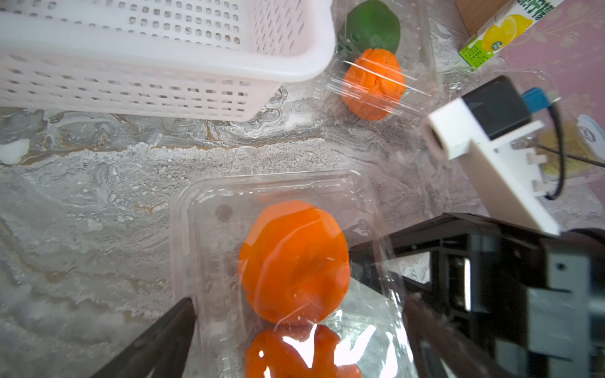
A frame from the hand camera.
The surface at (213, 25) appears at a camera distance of 23.0 centimeters.
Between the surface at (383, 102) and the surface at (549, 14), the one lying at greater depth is the surface at (549, 14).
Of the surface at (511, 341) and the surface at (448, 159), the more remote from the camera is the surface at (448, 159).
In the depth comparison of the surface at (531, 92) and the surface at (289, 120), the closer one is the surface at (531, 92).
